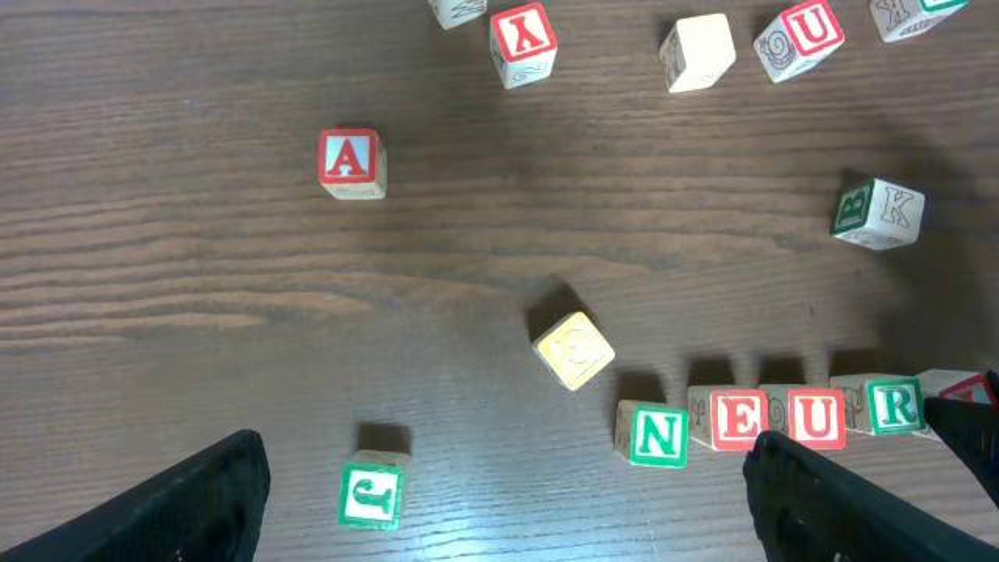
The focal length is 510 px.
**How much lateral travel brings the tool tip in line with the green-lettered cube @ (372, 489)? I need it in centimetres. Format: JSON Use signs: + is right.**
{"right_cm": -6.4}

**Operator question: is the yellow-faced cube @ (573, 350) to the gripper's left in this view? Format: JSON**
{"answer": false}

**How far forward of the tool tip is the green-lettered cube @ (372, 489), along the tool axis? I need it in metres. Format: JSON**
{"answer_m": 0.106}

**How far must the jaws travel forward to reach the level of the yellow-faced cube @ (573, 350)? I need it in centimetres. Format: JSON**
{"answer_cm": 14.8}

